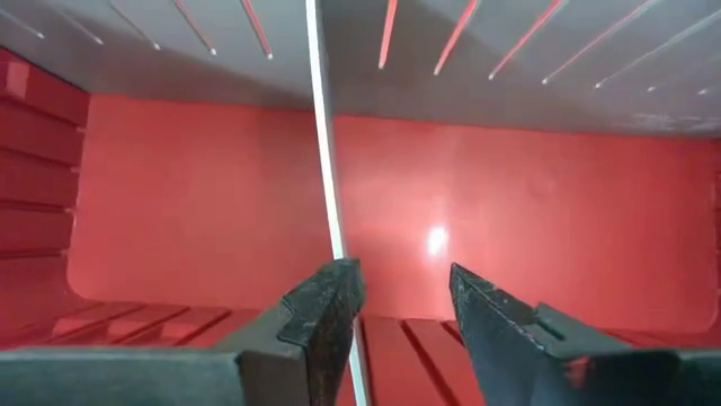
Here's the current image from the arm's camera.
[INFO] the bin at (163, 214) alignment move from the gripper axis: Left 0.142 m, down 0.031 m
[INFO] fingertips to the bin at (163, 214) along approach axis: 0.125 m
